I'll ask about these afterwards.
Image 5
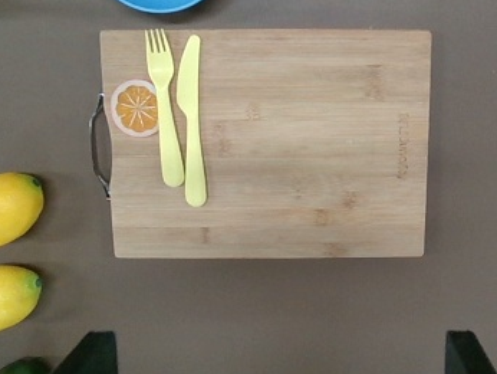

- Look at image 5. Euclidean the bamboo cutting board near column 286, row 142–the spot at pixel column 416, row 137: 13.2 centimetres
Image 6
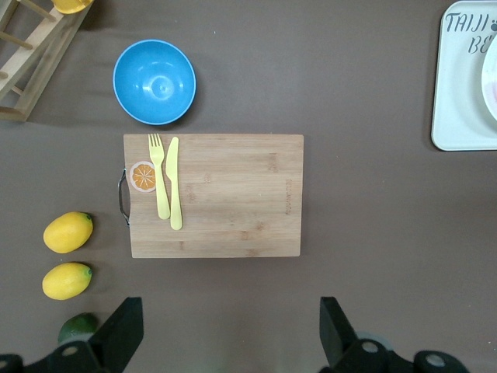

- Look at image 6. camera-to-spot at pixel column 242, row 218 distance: 57.5 centimetres
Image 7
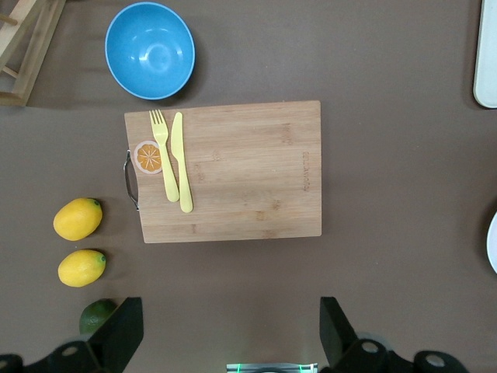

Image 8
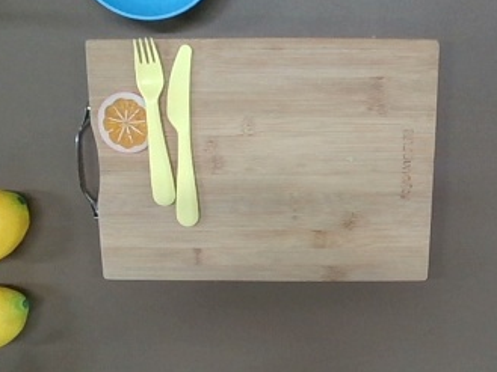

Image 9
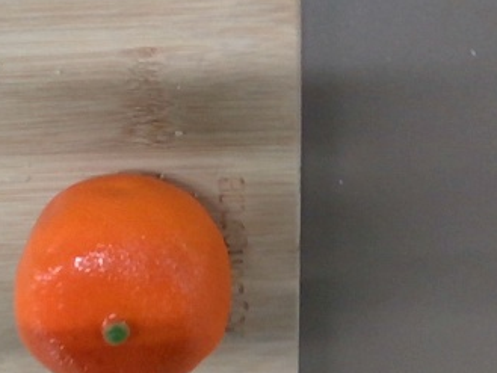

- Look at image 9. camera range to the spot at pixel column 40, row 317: 17.7 centimetres
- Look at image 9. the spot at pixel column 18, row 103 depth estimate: 20.7 centimetres
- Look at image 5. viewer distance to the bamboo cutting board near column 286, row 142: 56.5 centimetres
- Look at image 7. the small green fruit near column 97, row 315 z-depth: 55.6 centimetres
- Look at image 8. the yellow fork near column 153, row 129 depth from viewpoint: 55.8 centimetres
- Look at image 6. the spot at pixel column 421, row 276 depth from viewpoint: 62.5 centimetres
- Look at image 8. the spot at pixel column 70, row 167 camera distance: 59.3 centimetres
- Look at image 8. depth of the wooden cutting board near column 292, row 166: 56.2 centimetres
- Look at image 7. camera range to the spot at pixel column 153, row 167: 51.9 centimetres
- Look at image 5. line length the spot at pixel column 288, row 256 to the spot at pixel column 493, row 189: 23.0 centimetres
